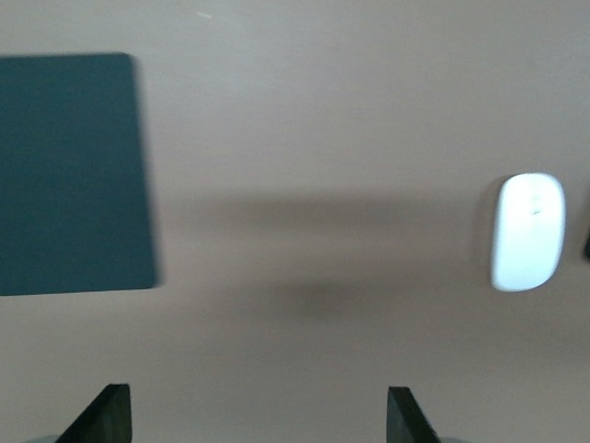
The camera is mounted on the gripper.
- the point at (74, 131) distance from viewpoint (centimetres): 36.9
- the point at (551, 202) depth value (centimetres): 39.5
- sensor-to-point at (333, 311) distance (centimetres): 42.5
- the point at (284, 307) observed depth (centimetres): 42.1
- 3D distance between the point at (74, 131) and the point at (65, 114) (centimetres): 1.5
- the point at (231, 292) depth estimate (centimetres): 41.3
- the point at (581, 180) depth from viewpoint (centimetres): 41.0
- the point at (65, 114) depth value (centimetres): 36.5
